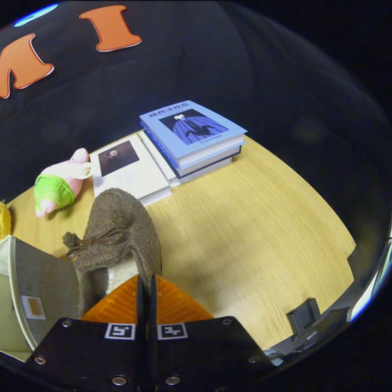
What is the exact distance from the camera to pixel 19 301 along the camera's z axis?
0.08 m

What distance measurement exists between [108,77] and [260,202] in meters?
0.62

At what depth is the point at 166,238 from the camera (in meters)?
0.31

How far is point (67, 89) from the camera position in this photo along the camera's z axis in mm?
372

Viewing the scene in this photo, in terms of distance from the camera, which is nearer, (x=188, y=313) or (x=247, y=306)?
(x=188, y=313)

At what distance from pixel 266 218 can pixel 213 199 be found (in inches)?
4.54

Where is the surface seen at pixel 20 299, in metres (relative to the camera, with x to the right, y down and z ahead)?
(-0.181, 0.135, 0.087)

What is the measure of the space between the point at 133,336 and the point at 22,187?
87.0cm

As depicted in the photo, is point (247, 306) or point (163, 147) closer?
point (247, 306)

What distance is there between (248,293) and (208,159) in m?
0.29

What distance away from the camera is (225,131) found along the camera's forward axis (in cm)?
34.3

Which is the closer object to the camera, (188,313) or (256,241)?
(188,313)

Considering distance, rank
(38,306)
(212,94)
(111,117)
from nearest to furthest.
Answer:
1. (38,306)
2. (111,117)
3. (212,94)

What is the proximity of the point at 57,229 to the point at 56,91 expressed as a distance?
51.9 cm

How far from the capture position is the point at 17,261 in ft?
0.40

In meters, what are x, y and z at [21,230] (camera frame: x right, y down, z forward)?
(-0.499, 0.116, 0.323)

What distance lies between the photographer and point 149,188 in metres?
0.35

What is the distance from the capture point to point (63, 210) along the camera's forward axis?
1.189ft

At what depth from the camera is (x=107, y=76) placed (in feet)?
1.35

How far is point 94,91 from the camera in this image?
0.43 m

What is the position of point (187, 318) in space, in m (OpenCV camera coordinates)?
(0.001, 0.077, 0.078)

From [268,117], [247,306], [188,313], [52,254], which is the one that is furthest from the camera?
[268,117]

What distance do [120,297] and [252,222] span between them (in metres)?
0.28
